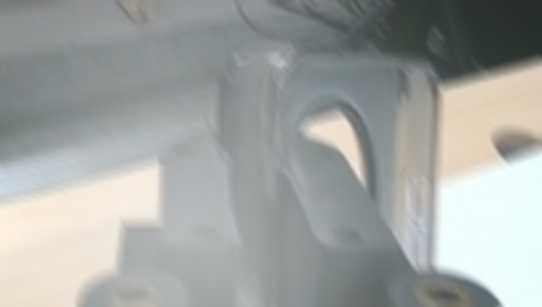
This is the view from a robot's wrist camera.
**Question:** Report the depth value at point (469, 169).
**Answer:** 48.7 centimeters

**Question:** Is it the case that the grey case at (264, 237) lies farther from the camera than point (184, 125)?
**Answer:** no

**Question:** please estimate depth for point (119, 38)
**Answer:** 170.1 centimeters

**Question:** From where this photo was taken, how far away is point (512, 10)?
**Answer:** 142.0 centimeters

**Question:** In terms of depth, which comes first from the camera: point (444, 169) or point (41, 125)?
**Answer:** point (444, 169)

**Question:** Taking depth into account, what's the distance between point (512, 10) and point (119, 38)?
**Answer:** 92.1 centimeters

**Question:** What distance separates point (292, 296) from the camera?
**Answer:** 9.2 centimeters

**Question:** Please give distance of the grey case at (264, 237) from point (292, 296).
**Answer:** 1.4 centimeters

